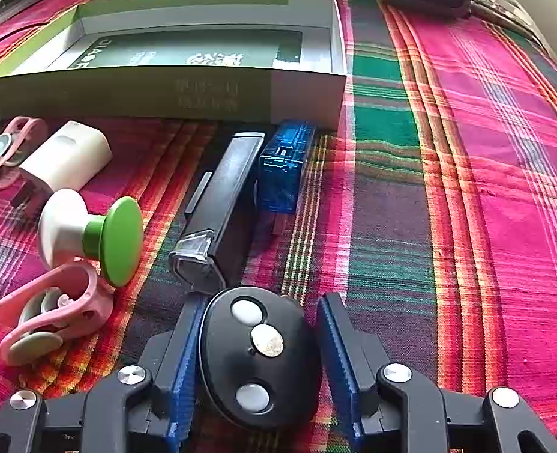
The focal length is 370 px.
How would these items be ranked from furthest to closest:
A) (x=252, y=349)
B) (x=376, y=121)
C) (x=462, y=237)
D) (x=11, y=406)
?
(x=376, y=121) > (x=462, y=237) > (x=252, y=349) > (x=11, y=406)

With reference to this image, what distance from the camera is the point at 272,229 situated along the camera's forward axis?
15.3cm

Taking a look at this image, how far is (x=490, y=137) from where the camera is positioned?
20.1cm

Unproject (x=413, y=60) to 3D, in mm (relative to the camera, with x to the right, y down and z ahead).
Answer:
(109, -130, 258)

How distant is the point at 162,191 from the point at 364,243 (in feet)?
0.306

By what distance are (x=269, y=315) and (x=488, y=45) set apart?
0.375 metres

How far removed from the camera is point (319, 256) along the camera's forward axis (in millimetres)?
146

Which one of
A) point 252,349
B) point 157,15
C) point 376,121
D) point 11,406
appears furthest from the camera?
point 157,15

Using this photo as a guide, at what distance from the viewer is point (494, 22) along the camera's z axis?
37.4cm

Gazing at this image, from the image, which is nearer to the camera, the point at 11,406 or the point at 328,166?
the point at 11,406

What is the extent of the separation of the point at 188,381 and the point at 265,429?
2.7 cm

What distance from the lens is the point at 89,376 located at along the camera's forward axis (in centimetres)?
11.0

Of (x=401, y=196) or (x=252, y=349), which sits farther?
(x=401, y=196)

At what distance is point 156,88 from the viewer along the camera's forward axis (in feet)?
0.598

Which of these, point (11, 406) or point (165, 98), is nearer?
point (11, 406)

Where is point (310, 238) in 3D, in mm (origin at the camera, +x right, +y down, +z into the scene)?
(13, 5, 151)

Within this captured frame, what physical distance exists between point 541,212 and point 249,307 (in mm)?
163

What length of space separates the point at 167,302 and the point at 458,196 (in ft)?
0.466

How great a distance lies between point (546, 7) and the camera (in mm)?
425

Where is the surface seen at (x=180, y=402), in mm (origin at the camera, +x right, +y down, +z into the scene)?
(-21, 39, 72)

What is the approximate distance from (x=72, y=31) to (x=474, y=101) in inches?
13.70

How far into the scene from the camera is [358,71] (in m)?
0.243

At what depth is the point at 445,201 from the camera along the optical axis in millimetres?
165
